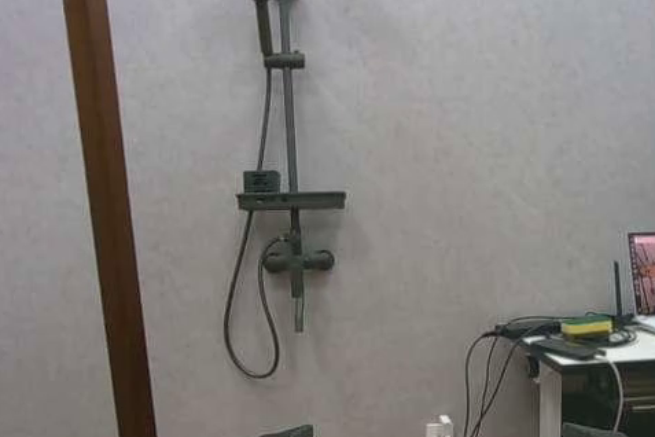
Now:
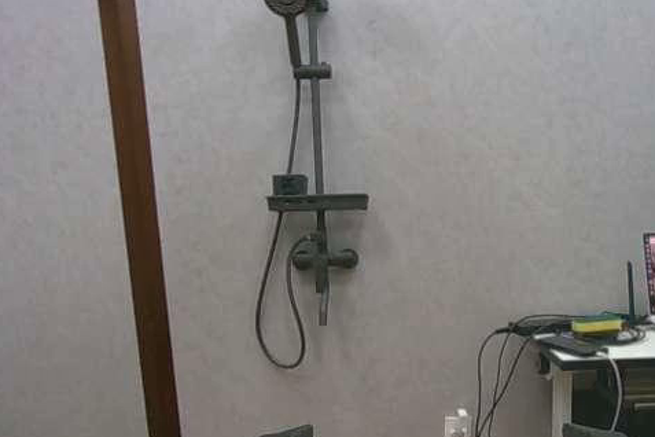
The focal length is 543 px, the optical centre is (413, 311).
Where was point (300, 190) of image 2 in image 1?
[272, 187]
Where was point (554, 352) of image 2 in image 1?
[549, 355]
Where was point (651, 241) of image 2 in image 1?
[636, 240]
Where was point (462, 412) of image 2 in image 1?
[444, 419]
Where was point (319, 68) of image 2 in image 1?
[291, 56]
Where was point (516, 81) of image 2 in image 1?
[497, 77]
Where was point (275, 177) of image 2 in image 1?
[245, 174]
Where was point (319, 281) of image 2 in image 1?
[294, 284]
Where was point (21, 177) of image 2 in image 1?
out of view
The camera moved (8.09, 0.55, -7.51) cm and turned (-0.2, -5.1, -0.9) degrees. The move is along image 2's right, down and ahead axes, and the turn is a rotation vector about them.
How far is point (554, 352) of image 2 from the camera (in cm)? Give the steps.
Match in image 1: (549, 355)
Lens distortion: small
Without the rotation = (549, 355) rotated by (0.2, 5.1, 0.9) degrees = (601, 357)
Shift in x = 601 - 554 = 47 px
Pixels from centre = 601 - 413 = 188 px
Depth = (focal length * move right - pixels from centre * move ahead) / shift = (543 * 8.09 - 188 * (-7.51)) / 47 = (4392.87 - (-1411.88)) / 47 = 5804.75 / 47 = 123.5 cm
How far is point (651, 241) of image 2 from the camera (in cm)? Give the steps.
Match in image 1: (636, 240)
Lens distortion: small
Without the rotation = (636, 240) rotated by (0.2, 5.1, 0.9) degrees = (696, 239)
Shift in x = 696 - 651 = 45 px
Pixels from centre = 696 - 413 = 283 px
Depth = (focal length * move right - pixels from centre * move ahead) / shift = (543 * 8.09 - 283 * (-7.51)) / 45 = (4392.87 - (-2125.33)) / 45 = 6518.2 / 45 = 144.8 cm
